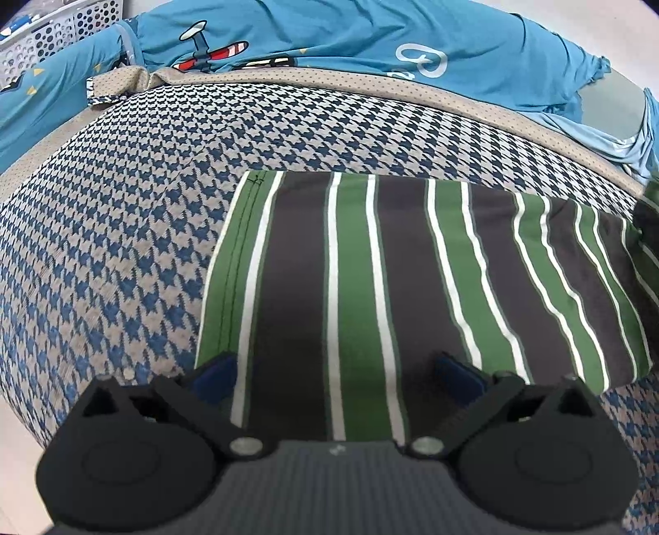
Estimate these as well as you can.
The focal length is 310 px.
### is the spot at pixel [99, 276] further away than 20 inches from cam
Nope.

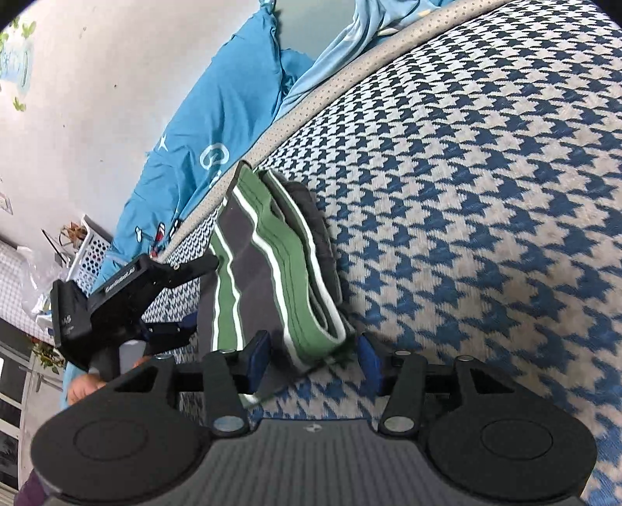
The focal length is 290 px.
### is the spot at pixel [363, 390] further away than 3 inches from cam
Yep.

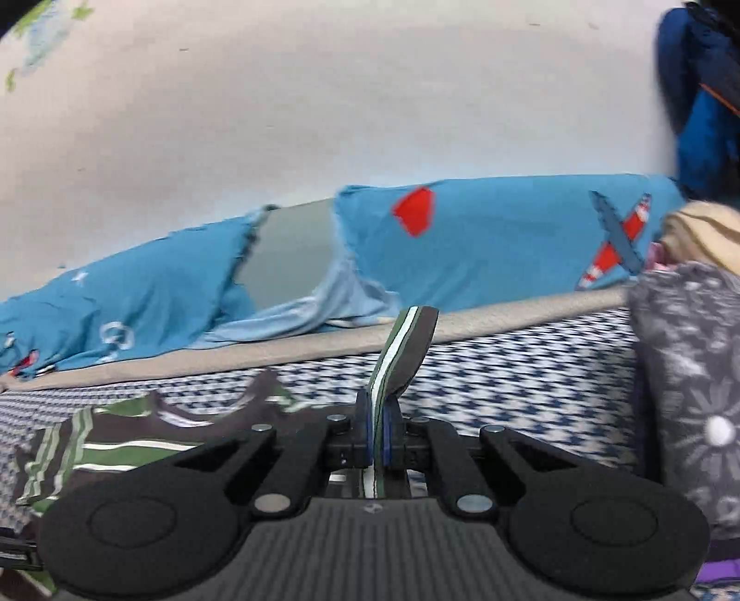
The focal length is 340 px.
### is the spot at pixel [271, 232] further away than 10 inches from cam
Yep.

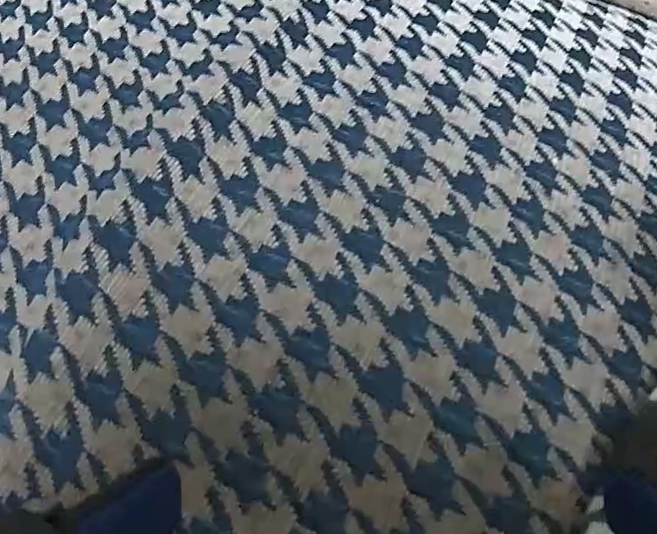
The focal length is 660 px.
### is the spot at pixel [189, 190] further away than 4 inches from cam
Yep.

